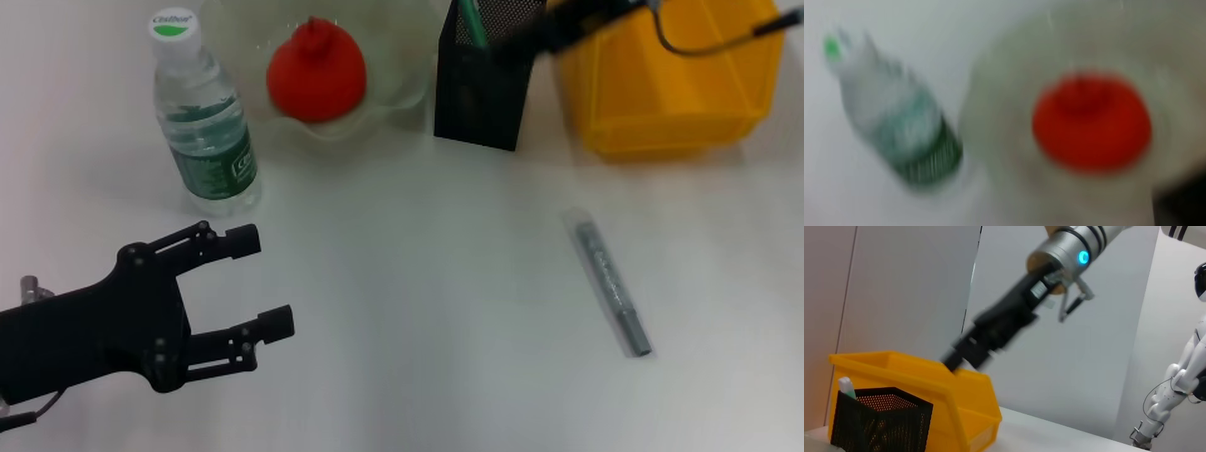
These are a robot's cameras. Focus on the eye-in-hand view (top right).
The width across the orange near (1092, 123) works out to 8.2 centimeters.
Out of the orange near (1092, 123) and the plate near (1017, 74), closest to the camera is the orange.
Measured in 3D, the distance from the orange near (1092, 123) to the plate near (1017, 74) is 9.0 centimeters.
